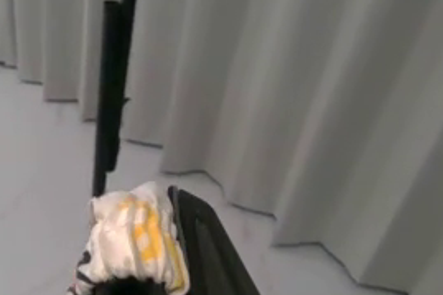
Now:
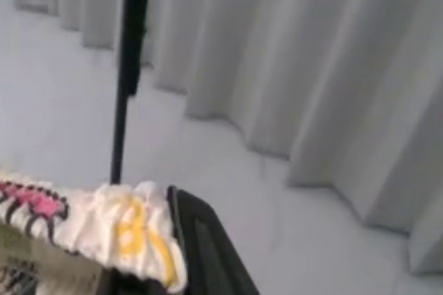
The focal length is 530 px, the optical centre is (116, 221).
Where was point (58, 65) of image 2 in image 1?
[20, 122]
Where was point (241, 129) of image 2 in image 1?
[221, 185]
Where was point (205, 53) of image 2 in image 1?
[178, 108]
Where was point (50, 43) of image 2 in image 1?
[10, 99]
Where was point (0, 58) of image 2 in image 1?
out of view
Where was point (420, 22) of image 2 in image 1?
[411, 76]
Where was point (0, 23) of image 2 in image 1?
out of view
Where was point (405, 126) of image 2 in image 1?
[401, 184]
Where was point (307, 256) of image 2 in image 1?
out of view
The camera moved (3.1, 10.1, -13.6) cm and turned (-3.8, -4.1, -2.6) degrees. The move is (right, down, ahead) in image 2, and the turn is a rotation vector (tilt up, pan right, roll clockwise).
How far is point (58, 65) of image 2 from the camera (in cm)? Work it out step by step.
In image 1: (20, 122)
Lens distortion: small
Corrected for the turn = (20, 122) rotated by (3.8, 4.1, 2.6) degrees = (63, 83)
Shift in y = 83 - 65 = 18 px
Pixels from centre = 83 - 221 = -138 px
Depth = (focal length * move down - pixels from centre * move ahead) / shift = (530 * 10.1 - (-138) * (-13.6)) / 18 = (5353 - 1876.8) / 18 = 3476.2 / 18 = 193.1 cm
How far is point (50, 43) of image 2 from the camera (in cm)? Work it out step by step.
In image 1: (10, 99)
Lens distortion: small
Corrected for the turn = (10, 99) rotated by (3.8, 4.1, 2.6) degrees = (54, 59)
Shift in y = 59 - 43 = 16 px
Pixels from centre = 59 - 221 = -162 px
Depth = (focal length * move down - pixels from centre * move ahead) / shift = (530 * 10.1 - (-162) * (-13.6)) / 16 = (5353 - 2203.2) / 16 = 3149.8 / 16 = 196.9 cm
